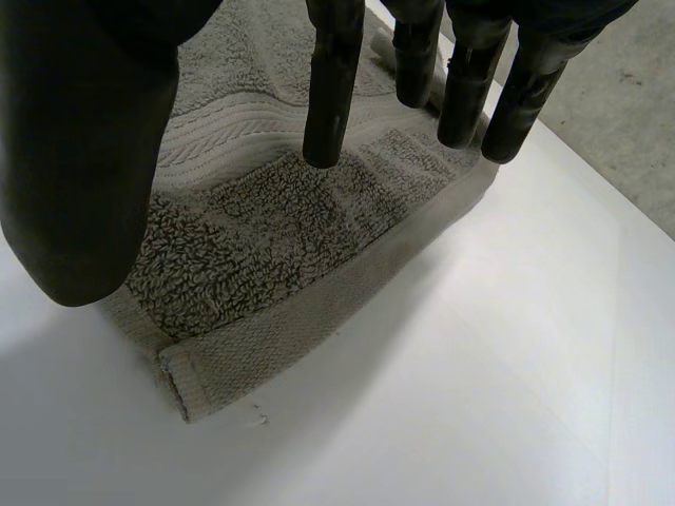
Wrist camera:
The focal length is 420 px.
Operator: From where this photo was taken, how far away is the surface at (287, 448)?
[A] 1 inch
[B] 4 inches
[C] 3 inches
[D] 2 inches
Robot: [B]
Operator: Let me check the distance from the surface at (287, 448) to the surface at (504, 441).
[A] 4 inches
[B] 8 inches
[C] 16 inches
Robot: [A]
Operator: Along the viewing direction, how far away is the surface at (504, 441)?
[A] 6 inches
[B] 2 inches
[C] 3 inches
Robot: [A]
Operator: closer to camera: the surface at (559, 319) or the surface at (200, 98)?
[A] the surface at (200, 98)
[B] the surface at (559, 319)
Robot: [A]
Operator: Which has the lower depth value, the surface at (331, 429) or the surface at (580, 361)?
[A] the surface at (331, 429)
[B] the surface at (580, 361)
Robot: [A]
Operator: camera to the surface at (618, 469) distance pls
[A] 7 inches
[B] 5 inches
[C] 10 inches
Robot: [A]
